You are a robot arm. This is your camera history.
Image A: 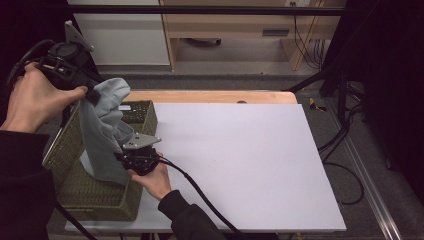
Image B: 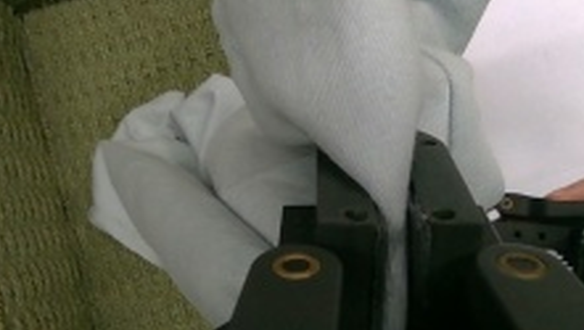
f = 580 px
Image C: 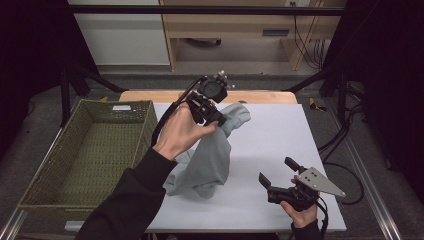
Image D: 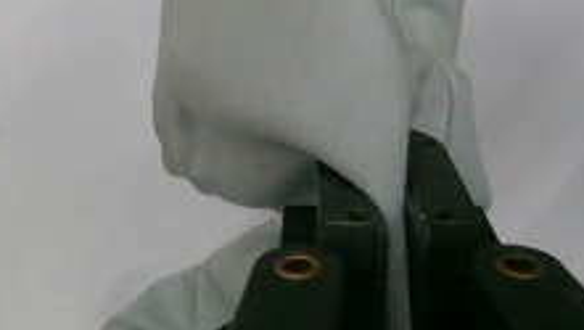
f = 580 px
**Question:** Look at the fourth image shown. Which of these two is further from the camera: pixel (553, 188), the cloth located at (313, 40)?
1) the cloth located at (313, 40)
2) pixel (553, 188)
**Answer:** 2

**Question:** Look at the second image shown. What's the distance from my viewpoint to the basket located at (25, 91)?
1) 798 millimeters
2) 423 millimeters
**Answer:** 2

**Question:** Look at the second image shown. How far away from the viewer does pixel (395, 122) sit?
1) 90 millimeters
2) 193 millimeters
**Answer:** 1

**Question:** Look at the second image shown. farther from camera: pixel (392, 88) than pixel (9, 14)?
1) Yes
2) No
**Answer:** 2

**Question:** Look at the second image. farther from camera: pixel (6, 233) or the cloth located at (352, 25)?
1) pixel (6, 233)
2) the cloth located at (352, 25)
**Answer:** 1

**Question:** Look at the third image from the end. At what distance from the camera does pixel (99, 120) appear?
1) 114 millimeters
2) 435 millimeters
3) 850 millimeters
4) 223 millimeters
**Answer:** 2

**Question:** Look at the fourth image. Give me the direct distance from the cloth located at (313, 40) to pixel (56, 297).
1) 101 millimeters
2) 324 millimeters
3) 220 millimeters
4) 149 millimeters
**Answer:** 2

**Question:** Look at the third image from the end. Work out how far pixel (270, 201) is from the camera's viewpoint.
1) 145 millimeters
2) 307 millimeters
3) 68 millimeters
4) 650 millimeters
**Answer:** 1

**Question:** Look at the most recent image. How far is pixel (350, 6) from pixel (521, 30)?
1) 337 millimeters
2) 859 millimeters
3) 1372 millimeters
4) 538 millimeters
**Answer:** 1

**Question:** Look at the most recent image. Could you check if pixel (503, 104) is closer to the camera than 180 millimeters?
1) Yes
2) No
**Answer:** 2

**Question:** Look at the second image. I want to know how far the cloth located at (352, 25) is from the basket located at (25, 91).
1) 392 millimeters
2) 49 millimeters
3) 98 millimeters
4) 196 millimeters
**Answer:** 1

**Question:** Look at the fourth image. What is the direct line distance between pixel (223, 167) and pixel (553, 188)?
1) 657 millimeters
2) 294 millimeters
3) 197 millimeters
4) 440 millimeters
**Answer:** 2

